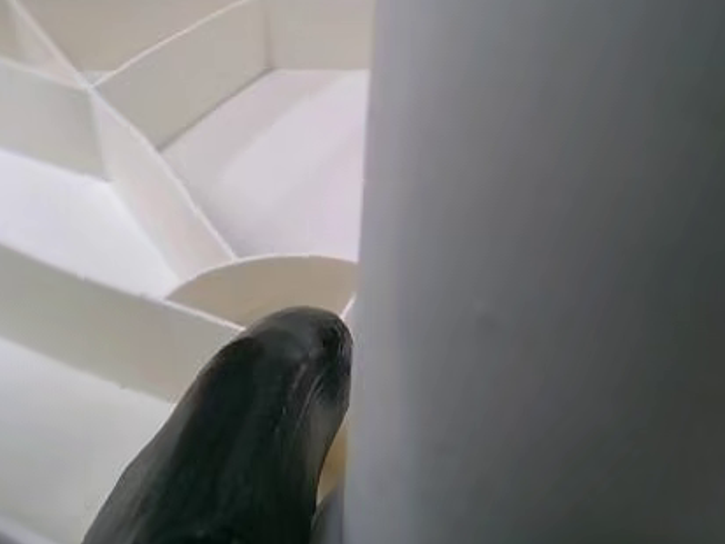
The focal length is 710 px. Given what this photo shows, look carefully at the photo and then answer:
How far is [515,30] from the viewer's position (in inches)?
1.97

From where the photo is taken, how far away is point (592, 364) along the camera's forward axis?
53 millimetres

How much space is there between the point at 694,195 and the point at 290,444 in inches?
1.68

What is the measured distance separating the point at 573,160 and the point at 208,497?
0.040m

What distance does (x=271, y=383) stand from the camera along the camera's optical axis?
0.240 ft

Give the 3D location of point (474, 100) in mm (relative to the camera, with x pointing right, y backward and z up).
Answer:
(9, -53, 13)

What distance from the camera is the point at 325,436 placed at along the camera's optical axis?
7.5 centimetres

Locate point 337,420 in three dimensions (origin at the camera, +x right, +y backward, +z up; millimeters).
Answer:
(-3, -80, -16)

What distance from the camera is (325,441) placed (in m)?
0.075

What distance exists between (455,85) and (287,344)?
38 mm

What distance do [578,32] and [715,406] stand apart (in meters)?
0.029

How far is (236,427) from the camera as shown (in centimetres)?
6.7

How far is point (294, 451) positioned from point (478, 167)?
0.033m

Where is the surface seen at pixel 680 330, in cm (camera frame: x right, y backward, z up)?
(2.3, -4.9, -0.4)

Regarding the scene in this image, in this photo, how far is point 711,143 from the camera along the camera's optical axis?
4.5 cm

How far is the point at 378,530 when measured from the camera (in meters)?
0.063

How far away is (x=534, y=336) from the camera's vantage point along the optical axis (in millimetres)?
55
